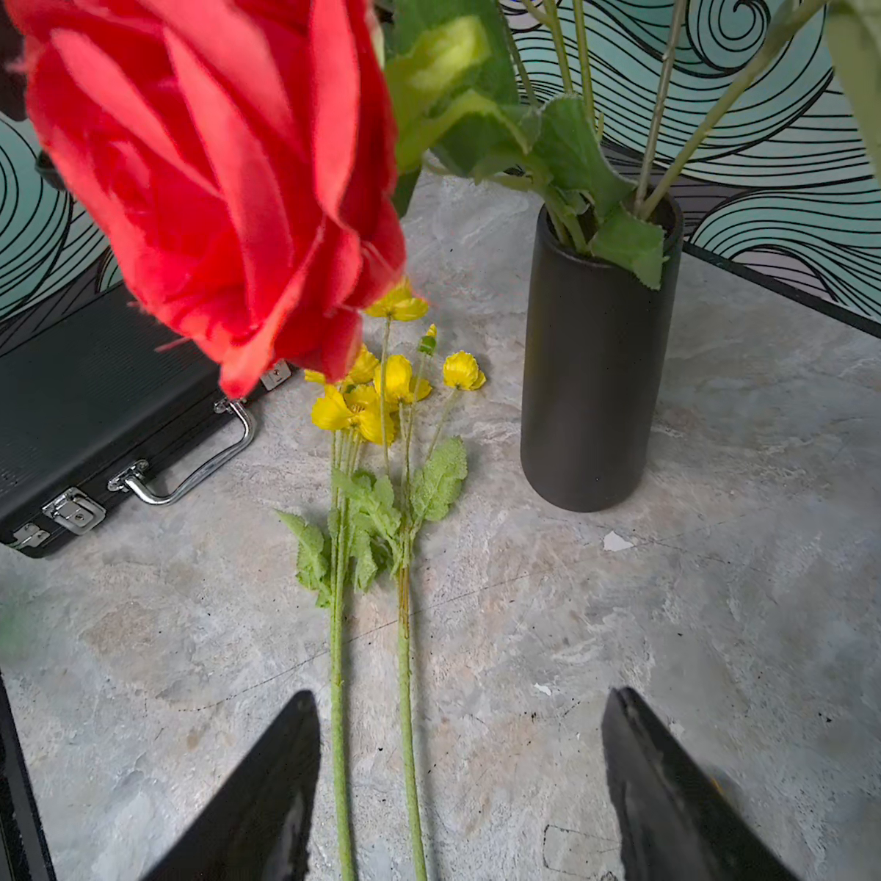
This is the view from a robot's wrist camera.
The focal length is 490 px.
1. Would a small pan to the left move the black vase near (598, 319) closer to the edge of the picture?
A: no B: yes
B
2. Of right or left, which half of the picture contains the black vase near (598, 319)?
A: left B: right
B
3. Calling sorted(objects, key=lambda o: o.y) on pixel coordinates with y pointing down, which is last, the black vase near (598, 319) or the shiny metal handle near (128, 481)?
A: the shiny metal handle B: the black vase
A
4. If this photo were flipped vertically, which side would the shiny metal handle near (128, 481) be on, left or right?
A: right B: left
B
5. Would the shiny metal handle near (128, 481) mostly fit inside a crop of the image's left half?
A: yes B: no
A
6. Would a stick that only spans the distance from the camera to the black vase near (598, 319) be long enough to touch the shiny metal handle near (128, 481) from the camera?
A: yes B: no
B
